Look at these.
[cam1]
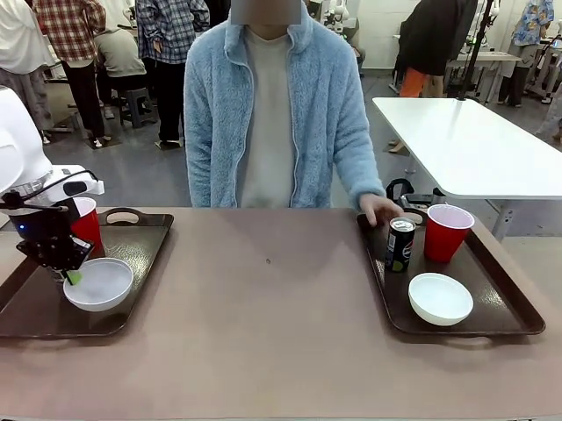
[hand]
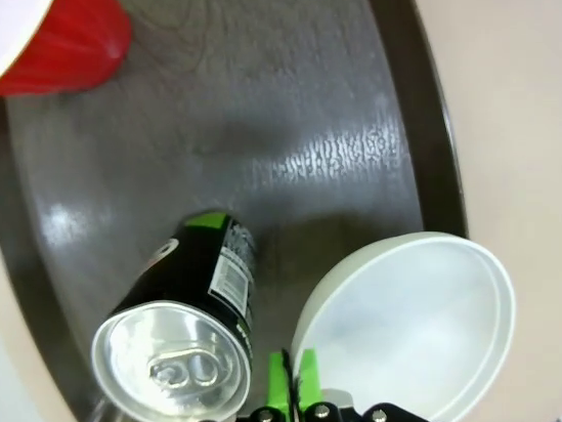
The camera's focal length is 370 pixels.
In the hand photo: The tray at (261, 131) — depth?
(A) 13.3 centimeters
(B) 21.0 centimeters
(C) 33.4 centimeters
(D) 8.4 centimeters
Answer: (B) 21.0 centimeters
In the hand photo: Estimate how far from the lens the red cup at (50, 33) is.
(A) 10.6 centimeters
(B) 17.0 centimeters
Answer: (A) 10.6 centimeters
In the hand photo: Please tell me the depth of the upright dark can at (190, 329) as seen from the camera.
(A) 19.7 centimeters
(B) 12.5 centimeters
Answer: (B) 12.5 centimeters
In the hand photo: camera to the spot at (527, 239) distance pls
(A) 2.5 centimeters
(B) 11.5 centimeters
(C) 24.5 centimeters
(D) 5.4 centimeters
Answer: (C) 24.5 centimeters
